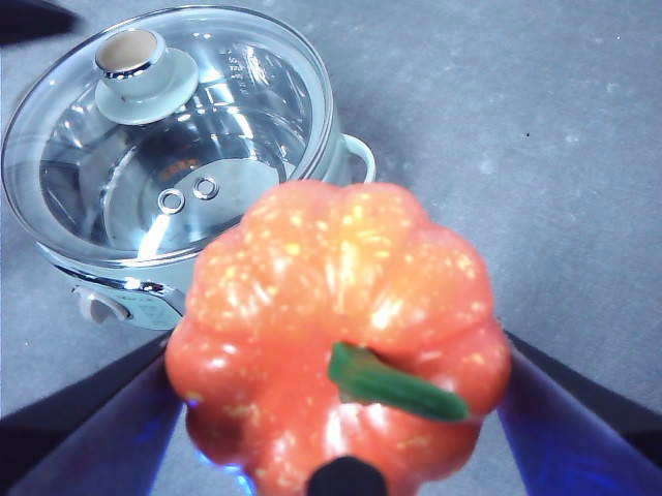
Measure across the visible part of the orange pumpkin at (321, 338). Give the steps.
Physical size ≈ 7.5 cm
Endpoints: (171, 338), (505, 338)
Apparent size = 505 - 171 = 334 px
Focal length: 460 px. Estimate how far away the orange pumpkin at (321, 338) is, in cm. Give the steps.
Depth = focal length * physical size / apparent size = 460 * 7.5 / 334 = 10.3 cm
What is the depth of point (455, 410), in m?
0.08
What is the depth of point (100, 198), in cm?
41.6
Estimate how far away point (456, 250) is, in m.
0.10
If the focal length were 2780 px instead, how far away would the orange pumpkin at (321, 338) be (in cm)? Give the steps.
Depth = focal length * physical size / apparent size = 2780 * 7.5 / 334 = 62.4 cm
